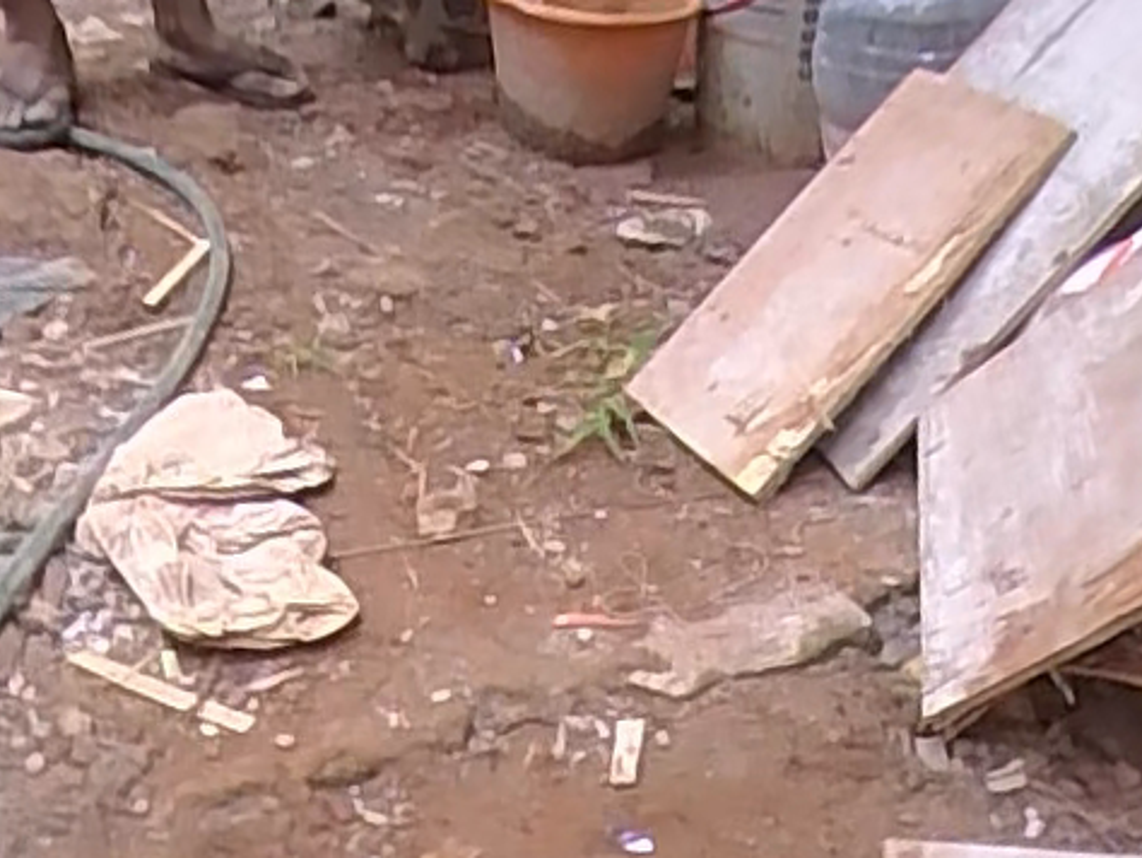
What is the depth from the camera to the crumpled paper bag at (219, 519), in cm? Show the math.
Opposite edges: (76, 535), (327, 535)
Real size parallel to the image plane ≈ 21.5 cm
Size in the image = 327 - 76 = 251 px
Focal length ≈ 1430 px
Distance from the camera = focal length * real size / size in the image = 1430 * 21.5 / 251 = 122.5 cm
